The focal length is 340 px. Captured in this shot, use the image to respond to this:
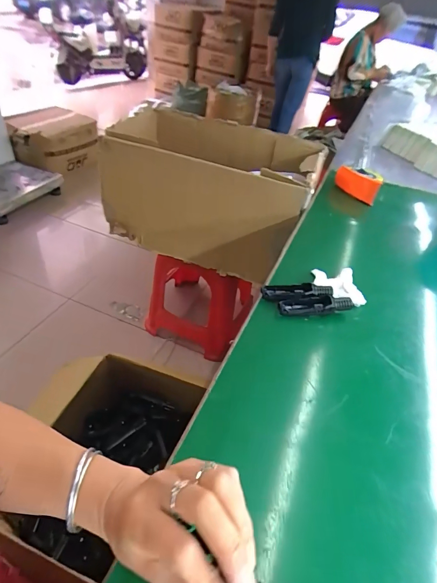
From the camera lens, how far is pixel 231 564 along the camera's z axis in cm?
19.1

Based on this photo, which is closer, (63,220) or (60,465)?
(60,465)

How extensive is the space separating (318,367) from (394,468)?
0.471 ft

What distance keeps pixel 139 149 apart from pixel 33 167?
1.815 meters

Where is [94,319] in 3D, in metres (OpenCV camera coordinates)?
(-0.566, 0.126, 1.539)

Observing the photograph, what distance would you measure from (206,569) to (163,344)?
4.130ft

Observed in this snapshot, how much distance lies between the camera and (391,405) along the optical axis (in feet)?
1.460

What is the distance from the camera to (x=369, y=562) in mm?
324

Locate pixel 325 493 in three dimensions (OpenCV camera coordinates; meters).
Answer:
(0.119, 0.224, 0.374)

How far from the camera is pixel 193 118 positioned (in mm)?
1244

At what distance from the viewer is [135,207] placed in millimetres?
1150

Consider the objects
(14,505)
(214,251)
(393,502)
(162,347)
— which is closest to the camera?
(14,505)

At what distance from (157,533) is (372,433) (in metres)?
0.316

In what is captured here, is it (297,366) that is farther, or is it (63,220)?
(63,220)

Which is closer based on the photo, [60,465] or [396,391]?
[60,465]

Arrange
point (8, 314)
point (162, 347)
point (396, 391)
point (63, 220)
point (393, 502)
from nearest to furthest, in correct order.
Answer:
point (393, 502)
point (396, 391)
point (162, 347)
point (8, 314)
point (63, 220)

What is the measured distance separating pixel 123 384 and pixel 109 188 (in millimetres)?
647

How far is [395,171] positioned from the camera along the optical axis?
1136 millimetres

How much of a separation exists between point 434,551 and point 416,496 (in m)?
0.050

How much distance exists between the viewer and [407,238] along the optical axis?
0.890 metres

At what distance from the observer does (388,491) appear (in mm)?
374

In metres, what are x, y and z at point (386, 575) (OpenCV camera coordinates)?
(0.157, 0.264, 0.314)

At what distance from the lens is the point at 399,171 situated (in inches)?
45.04
